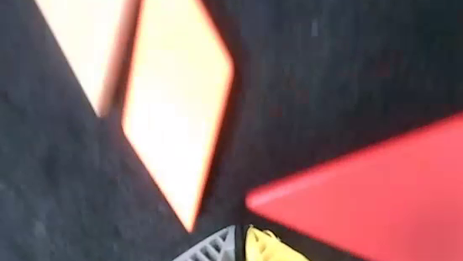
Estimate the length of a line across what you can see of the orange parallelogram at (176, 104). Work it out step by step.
Real size ≈ 2.7 cm
Edges: (127, 96), (222, 112)
Apparent size = sqrt((222 - 127)^2 + (112 - 96)^2) = 96 px
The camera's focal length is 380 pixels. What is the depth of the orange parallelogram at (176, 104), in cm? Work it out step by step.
Depth = focal length * real size / apparent size = 380 * 2.7 / 96 = 10.7 cm
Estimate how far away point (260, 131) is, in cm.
11.6
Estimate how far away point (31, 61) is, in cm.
11.0
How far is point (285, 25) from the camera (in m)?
0.11
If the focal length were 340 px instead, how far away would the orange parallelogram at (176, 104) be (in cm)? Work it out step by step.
Depth = focal length * real size / apparent size = 340 * 2.7 / 96 = 9.6 cm
